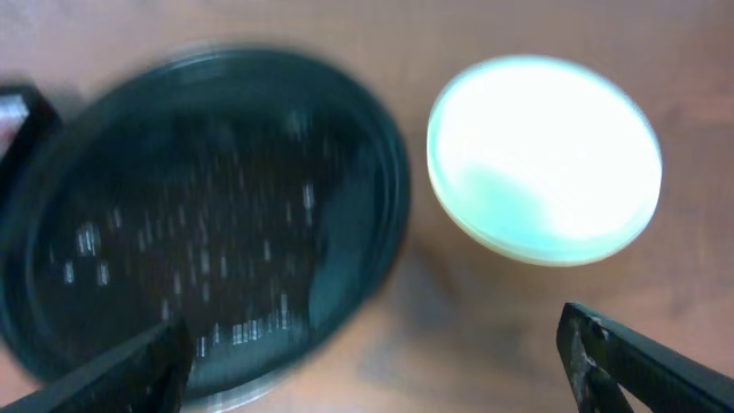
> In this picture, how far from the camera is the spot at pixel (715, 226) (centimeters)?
29
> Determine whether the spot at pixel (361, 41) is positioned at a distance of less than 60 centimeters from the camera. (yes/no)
Yes.
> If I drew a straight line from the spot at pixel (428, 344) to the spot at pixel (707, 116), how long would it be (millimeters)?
336
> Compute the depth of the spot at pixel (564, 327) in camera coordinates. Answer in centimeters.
9
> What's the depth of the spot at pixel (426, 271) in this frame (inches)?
12
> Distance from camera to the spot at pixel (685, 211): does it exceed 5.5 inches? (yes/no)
Yes.
